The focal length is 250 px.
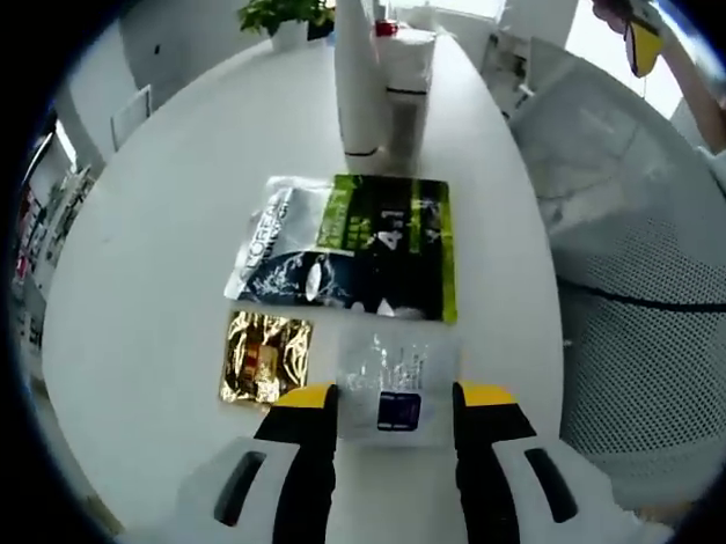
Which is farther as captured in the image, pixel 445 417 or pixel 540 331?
pixel 540 331

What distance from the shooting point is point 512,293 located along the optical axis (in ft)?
0.488

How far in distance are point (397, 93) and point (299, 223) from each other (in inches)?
4.67

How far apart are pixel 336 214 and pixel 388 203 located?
4.1 centimetres

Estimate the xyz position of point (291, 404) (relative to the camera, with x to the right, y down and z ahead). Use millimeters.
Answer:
(-29, 50, 81)

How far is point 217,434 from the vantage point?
0.391ft

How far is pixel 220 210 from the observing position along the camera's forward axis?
202 millimetres

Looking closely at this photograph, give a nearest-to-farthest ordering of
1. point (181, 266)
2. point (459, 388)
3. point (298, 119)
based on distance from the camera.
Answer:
point (459, 388) → point (181, 266) → point (298, 119)

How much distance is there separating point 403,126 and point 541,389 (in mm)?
208

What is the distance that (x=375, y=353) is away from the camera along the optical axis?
0.432ft

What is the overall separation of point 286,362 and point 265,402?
0.030 metres

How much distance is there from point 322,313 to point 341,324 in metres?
0.014

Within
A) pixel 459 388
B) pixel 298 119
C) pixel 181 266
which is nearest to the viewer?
pixel 459 388

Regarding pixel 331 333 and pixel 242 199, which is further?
pixel 242 199

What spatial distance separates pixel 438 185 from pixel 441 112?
15.3cm

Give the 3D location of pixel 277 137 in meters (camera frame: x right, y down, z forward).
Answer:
(-0.105, -0.160, 0.248)

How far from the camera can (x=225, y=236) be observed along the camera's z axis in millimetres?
187

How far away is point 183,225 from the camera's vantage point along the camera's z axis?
201 mm

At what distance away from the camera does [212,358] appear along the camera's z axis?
14.3 centimetres

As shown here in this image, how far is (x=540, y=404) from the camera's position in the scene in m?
0.113

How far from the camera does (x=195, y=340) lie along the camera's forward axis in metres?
0.149

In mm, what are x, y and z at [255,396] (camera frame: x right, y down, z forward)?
(-71, 78, 131)

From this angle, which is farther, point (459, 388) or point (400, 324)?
point (400, 324)
